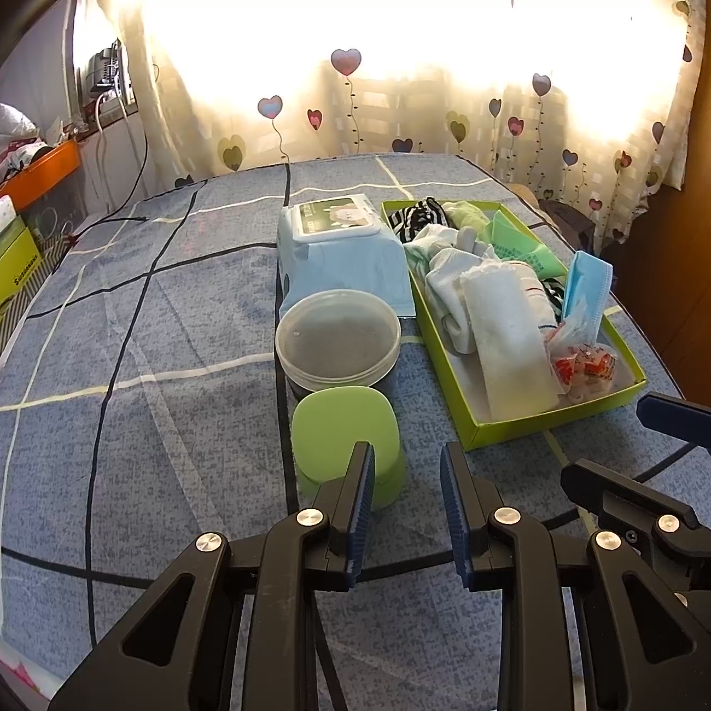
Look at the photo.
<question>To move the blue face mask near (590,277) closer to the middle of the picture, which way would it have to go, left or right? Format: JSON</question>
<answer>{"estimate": "left"}</answer>
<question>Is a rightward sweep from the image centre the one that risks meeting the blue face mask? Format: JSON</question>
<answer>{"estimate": "yes"}</answer>
